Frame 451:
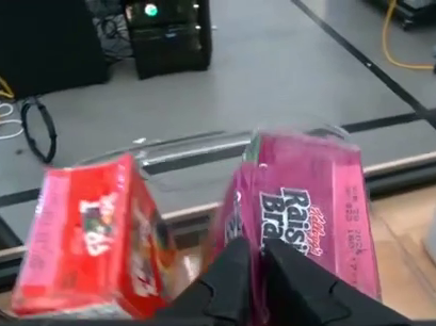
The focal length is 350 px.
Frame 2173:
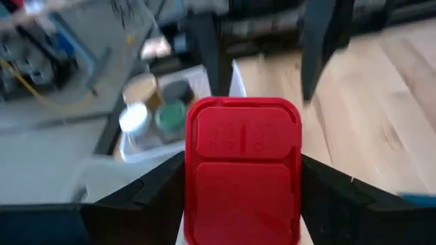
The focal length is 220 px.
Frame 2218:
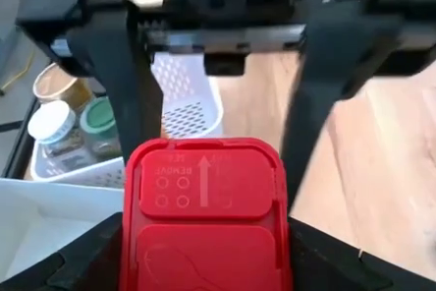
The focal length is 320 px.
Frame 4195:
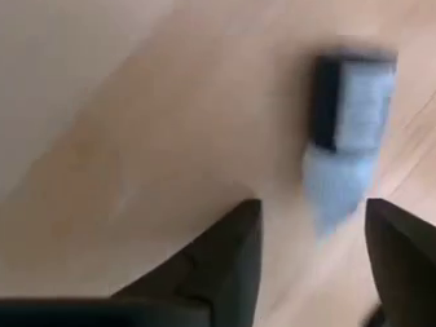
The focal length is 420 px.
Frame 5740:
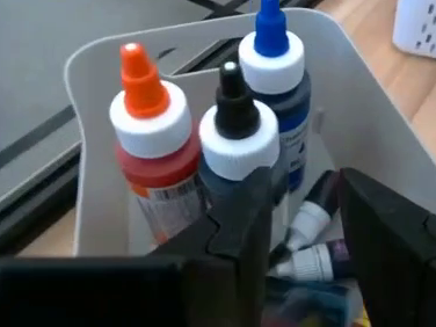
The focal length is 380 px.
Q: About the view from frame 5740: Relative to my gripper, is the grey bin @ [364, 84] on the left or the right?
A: right
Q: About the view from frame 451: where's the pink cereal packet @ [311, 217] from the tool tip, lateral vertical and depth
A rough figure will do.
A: 17mm to the right, 10mm up, 7mm forward
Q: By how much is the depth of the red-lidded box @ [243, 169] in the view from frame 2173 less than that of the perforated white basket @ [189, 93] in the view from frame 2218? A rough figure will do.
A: 305mm
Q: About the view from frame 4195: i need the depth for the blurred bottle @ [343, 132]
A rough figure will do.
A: approx. 102mm
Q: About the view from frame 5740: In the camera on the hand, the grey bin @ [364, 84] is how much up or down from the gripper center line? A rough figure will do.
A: 9mm up
